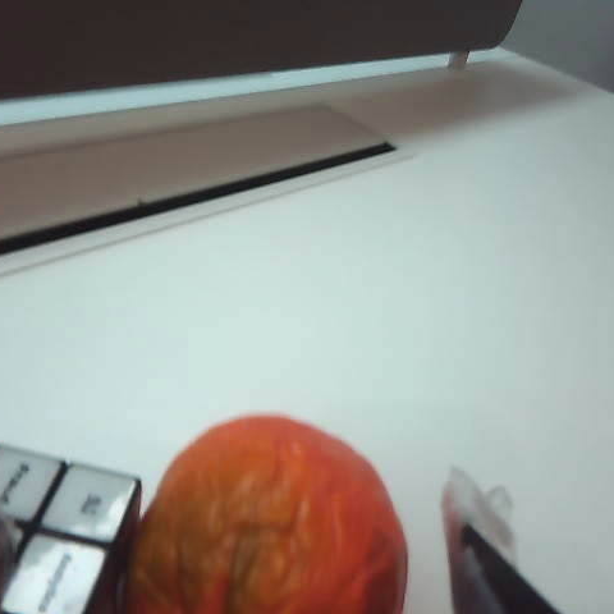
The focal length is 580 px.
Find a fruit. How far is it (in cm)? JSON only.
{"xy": [271, 518], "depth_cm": 13.0}
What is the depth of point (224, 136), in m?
0.46
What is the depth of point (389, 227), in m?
0.40
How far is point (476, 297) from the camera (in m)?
0.35
